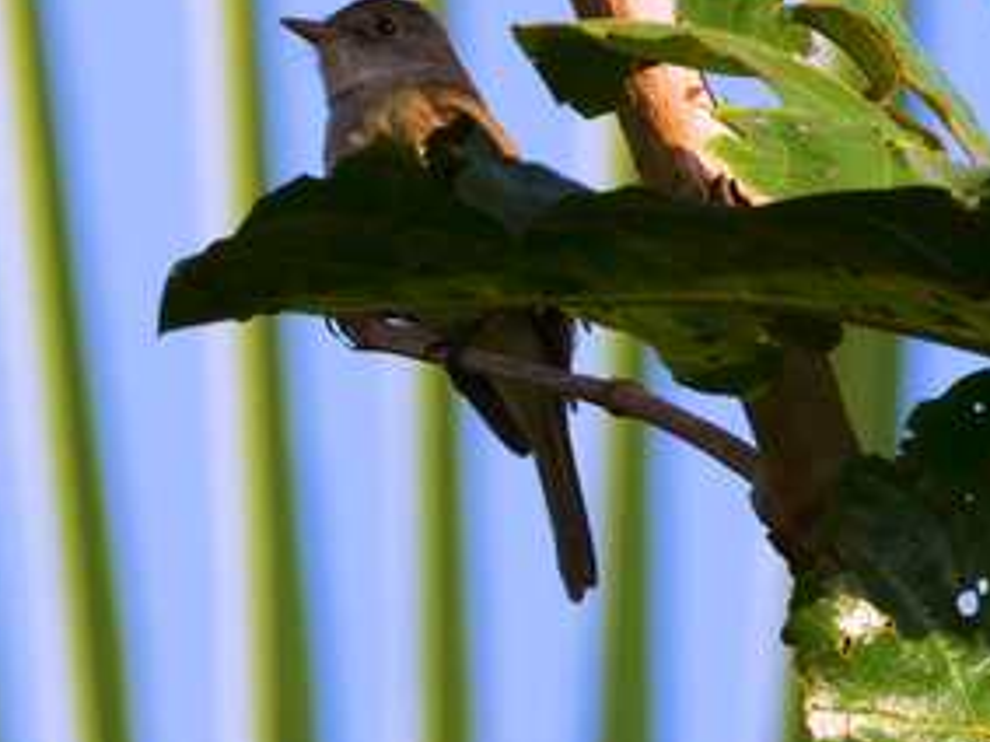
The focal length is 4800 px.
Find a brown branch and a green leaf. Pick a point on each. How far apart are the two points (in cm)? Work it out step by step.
Brown branch: at (564, 386), depth: about 112.9 cm
Green leaf: at (638, 264), depth: about 106.6 cm
Offset in the image plane: about 3.1 cm
Depth offset = 112.9 - 106.6 = 6.3 cm
Straight-line distance = sqrt(offset in the image plane^2 + depth offset^2) = sqrt(3.1^2 + 6.3^2) = 7.0 cm
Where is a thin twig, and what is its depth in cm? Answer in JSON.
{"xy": [666, 117], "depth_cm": 115.3}
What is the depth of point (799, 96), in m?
1.128
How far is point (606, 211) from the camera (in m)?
1.051
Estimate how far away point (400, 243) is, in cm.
108.3
